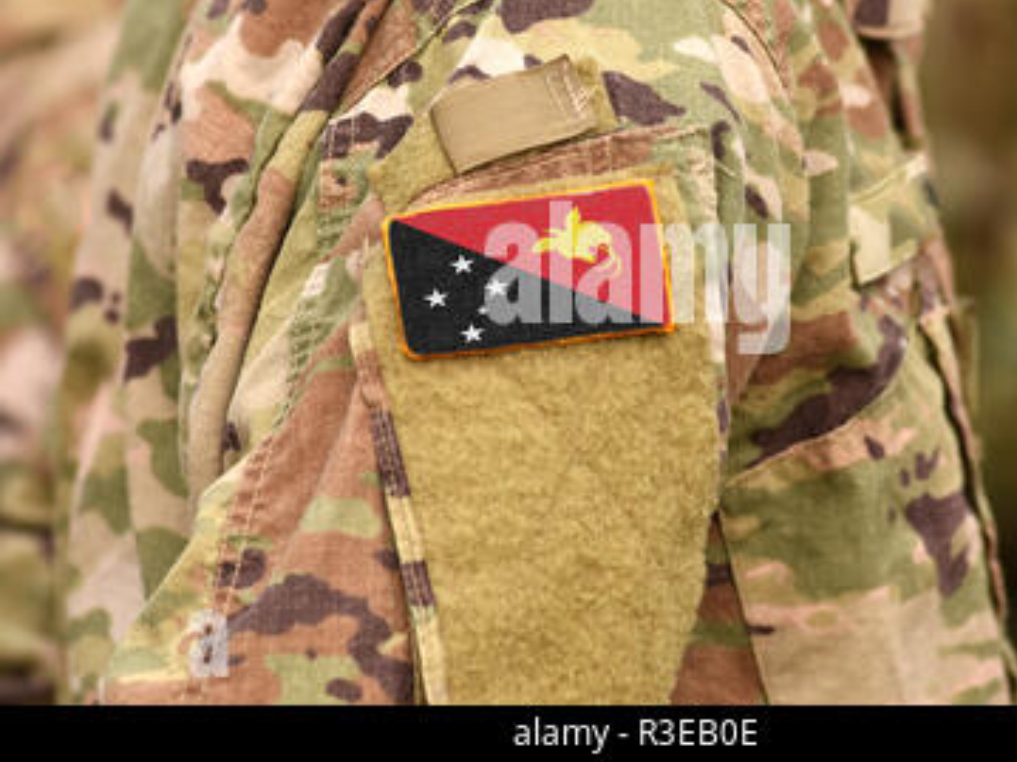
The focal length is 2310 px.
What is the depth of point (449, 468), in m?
0.640
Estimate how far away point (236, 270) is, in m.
0.696
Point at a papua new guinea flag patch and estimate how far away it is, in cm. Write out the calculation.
Pixel: (531, 270)
Opposite edges: (395, 287), (664, 256)
Span in the image = √((664 - 395)² + (287 - 256)²) = 271 px
True span ≈ 7.6 cm
Depth = focal length · true span / span in the image = 2310 · 7.6 / 271 = 64.8 cm
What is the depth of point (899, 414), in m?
0.793
